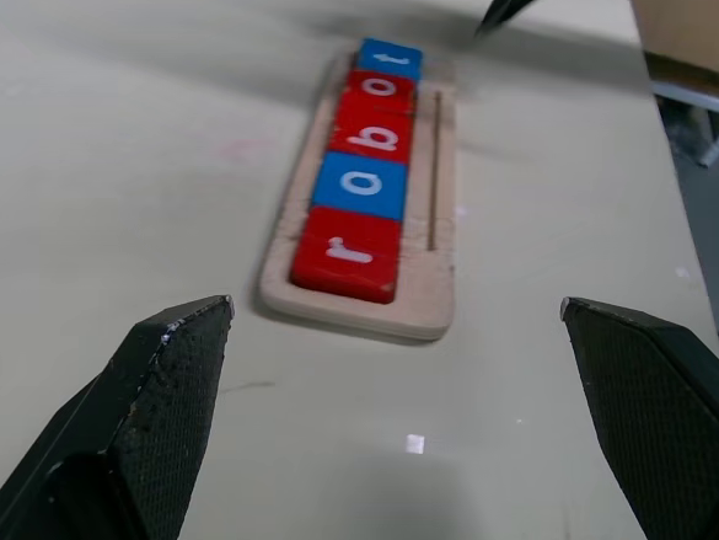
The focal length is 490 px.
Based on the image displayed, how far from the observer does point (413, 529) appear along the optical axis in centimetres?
11.9

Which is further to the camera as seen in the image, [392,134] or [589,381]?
[392,134]

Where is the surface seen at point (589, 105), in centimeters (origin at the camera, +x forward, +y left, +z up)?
(26.9, -12.7, 9.1)

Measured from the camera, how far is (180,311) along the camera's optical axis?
0.279 ft

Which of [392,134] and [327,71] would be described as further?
[327,71]

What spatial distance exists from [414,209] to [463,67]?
13.0 centimetres

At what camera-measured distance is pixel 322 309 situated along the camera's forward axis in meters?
0.151

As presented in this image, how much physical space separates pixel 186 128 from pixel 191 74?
0.137ft

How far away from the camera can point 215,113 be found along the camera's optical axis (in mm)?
213

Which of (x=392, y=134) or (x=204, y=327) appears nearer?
(x=204, y=327)

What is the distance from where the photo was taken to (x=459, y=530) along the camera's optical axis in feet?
0.394

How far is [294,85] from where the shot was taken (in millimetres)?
234

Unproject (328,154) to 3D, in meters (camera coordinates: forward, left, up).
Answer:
(0.189, 0.012, 0.045)

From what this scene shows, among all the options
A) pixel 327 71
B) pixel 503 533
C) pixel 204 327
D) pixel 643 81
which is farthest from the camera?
pixel 643 81

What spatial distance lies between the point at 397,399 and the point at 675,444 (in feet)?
0.269

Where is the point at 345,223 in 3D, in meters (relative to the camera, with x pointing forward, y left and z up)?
(0.166, 0.005, 0.016)

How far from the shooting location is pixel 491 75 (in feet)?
0.883

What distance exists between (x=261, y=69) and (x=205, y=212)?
101 millimetres

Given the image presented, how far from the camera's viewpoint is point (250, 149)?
0.201 metres

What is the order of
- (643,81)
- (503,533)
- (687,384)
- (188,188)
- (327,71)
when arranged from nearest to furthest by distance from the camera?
1. (687,384)
2. (503,533)
3. (188,188)
4. (327,71)
5. (643,81)

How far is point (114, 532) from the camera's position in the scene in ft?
0.196

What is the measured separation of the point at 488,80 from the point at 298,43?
10.4 centimetres

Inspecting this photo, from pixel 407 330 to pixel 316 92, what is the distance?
136mm
